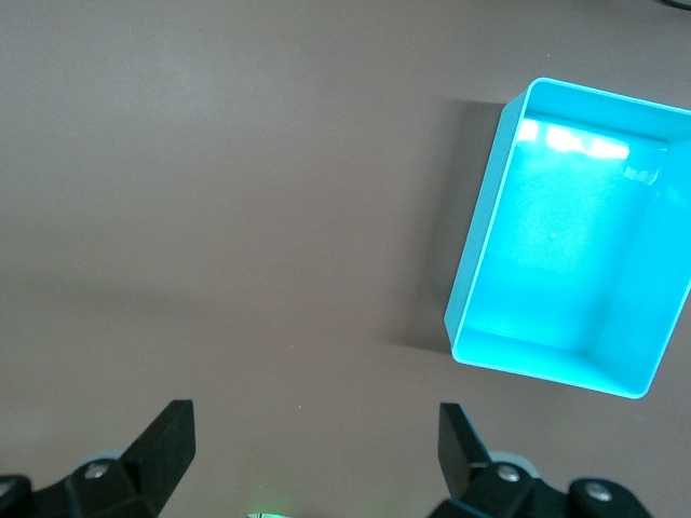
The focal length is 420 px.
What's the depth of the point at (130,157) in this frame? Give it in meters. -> 0.542 m
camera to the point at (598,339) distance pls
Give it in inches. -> 22.8 in
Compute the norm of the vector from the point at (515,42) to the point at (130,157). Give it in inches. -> 20.0 in
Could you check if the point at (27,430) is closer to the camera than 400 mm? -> nope
